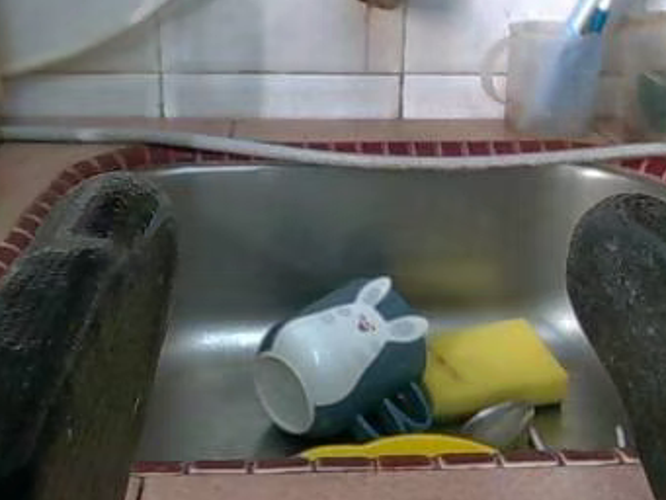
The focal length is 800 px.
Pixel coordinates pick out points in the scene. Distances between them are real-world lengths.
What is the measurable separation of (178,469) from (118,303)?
18.7 centimetres

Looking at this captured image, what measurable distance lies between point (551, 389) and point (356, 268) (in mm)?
158

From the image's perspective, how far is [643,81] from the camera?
0.54 m

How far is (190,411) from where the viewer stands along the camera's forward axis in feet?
1.76

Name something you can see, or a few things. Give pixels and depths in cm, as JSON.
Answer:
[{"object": "mug", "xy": [336, 360], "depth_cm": 48.9}]

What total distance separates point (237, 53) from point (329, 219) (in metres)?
0.15

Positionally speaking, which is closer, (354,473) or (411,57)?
(354,473)

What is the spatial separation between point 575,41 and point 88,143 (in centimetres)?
35.6

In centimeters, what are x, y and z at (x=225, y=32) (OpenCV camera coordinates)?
(-8.5, -16.9, 59.4)

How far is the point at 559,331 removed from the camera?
1.972 ft

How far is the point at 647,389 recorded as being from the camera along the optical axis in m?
0.09

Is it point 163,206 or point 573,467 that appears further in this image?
point 573,467

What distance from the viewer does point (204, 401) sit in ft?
1.78

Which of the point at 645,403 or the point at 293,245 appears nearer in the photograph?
the point at 645,403

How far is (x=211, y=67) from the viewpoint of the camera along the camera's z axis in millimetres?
604

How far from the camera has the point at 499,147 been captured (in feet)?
1.87

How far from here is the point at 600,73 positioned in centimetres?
56.8

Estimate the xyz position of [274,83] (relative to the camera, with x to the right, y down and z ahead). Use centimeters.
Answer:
(-4.8, -13.3, 61.3)
